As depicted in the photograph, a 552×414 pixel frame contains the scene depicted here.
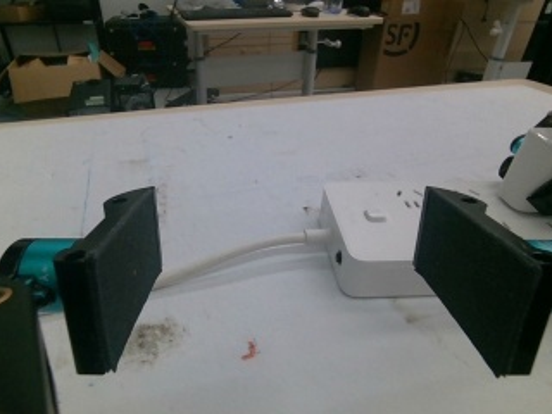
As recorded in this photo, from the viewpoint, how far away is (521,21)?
2741 millimetres

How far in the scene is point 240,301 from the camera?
220 millimetres

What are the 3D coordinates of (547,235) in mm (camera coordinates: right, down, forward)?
(168, 18, 240)

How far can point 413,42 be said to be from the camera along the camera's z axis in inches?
98.71

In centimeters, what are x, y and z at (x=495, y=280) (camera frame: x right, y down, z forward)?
(4.5, 1.5, 7.8)

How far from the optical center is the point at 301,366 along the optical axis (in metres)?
0.188

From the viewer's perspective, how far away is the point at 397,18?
239.0 centimetres

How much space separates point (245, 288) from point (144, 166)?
18.8cm

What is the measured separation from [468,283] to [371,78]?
2.732 meters

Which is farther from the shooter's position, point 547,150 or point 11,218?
point 11,218

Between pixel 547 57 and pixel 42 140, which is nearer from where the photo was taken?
pixel 42 140

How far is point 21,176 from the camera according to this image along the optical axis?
32.8 centimetres

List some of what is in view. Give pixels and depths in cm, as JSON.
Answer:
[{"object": "power strip", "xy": [371, 233], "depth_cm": 23.1}]

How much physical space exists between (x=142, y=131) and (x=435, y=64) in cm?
271.0

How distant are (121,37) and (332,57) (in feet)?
4.747

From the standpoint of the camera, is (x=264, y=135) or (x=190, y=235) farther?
(x=264, y=135)

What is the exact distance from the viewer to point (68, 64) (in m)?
2.147

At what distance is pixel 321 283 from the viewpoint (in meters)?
0.235
